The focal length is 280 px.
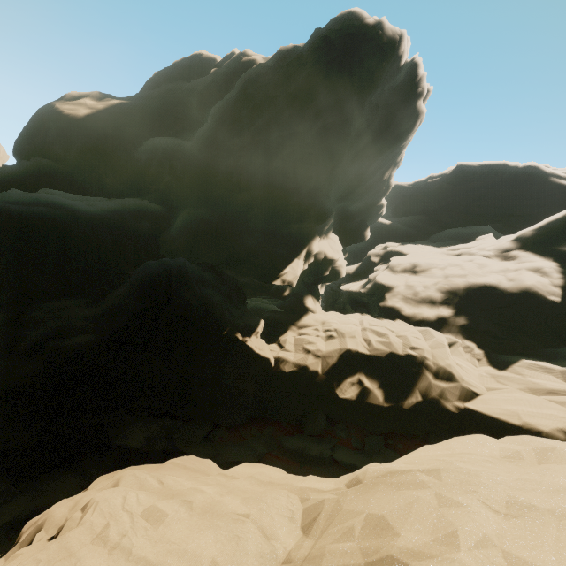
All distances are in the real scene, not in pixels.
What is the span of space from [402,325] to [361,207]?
2036 cm

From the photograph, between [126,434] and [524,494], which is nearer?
[524,494]

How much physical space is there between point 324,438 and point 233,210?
651 inches

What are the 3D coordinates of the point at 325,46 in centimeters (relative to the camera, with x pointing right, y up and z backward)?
(329, 1851, -2214)

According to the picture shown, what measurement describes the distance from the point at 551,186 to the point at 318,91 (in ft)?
142

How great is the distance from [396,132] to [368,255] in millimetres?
16077

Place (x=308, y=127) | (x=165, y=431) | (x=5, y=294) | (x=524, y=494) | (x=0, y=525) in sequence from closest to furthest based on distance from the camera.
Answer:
(x=524, y=494) → (x=0, y=525) → (x=5, y=294) → (x=165, y=431) → (x=308, y=127)

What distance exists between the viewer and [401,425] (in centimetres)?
1681

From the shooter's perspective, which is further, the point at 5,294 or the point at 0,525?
the point at 5,294

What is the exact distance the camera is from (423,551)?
10.7 feet

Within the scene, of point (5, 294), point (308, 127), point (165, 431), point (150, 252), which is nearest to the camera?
point (5, 294)

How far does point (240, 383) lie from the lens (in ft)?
56.3

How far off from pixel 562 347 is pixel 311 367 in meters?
17.4

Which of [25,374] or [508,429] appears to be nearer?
[25,374]

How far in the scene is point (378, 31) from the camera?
23266 mm

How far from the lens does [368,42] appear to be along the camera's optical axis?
23.0 meters

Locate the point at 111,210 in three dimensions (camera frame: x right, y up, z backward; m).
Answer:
(-12.07, 5.09, -19.97)

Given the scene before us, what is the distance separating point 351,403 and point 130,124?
33275 millimetres

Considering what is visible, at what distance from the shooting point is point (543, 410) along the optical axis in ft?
47.3

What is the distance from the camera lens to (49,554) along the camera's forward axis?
170 inches

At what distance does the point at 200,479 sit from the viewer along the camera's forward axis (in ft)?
21.7

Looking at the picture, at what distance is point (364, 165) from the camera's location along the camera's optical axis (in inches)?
1156

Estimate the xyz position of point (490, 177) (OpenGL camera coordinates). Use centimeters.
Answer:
(3359, 1712, -4584)
